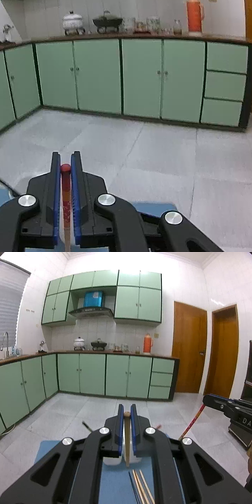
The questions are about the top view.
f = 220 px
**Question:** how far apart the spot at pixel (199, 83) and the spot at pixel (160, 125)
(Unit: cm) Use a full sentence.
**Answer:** The direct distance between the spot at pixel (199, 83) and the spot at pixel (160, 125) works out to 51.1 centimeters.

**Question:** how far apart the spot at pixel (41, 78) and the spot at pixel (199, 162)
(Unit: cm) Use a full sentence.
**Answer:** The direct distance between the spot at pixel (41, 78) and the spot at pixel (199, 162) works out to 172.4 centimeters.

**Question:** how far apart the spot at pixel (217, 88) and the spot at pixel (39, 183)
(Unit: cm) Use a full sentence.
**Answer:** The direct distance between the spot at pixel (217, 88) and the spot at pixel (39, 183) works out to 181.5 centimeters.

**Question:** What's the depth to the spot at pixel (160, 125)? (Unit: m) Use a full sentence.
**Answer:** The spot at pixel (160, 125) appears at a camera distance of 1.955 meters.

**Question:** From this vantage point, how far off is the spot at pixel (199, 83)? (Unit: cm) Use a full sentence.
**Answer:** The distance between the lens and the spot at pixel (199, 83) is 170.6 centimeters.

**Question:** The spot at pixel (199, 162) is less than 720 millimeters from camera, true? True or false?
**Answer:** false

